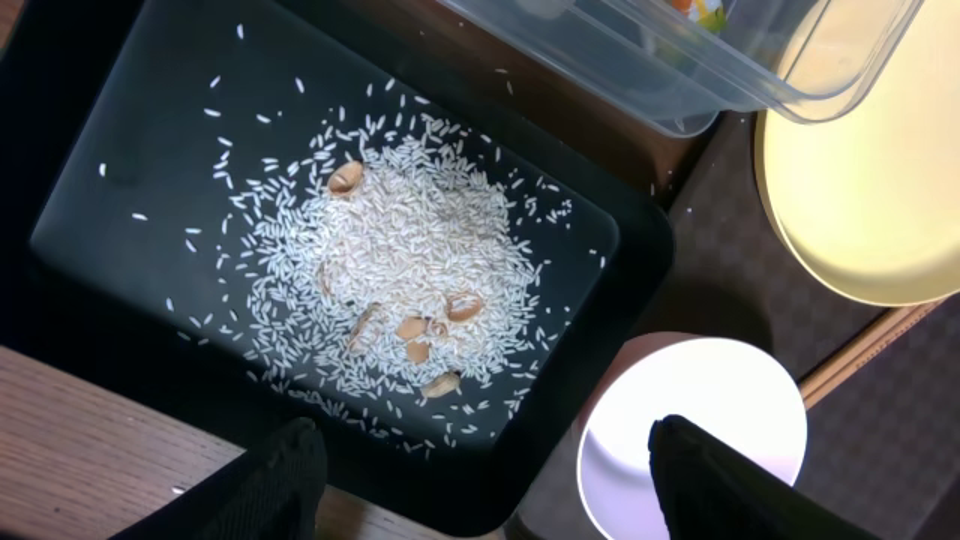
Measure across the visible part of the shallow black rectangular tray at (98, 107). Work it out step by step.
Actual size ≈ 18.8 cm
Edges: (220, 433), (390, 34)
Size in the image = sqrt((390 - 220)^2 + (433 - 34)^2) = 434 px
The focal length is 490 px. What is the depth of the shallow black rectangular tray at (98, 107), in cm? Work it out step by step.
Distance from the camera = focal length * actual size / size in the image = 490 * 18.8 / 434 = 21.2 cm
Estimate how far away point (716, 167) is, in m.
0.257
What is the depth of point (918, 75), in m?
0.262
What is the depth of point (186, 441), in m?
0.252
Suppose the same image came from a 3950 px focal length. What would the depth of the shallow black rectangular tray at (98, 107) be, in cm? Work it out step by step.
Distance from the camera = focal length * actual size / size in the image = 3950 * 18.8 / 434 = 171.1 cm
